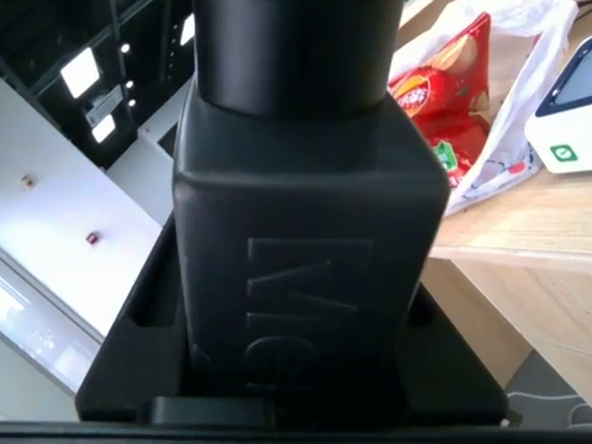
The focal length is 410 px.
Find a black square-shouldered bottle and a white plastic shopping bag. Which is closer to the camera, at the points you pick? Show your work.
Black square-shouldered bottle: at (312, 185), depth: about 5.1 cm
White plastic shopping bag: at (532, 22), depth: about 43.6 cm
Comparison: 5.1 < 43.6
Closer: black square-shouldered bottle
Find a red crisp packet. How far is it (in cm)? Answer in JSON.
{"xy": [439, 91], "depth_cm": 46.8}
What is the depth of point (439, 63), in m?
0.47
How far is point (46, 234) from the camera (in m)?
3.23
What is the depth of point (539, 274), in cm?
33.7
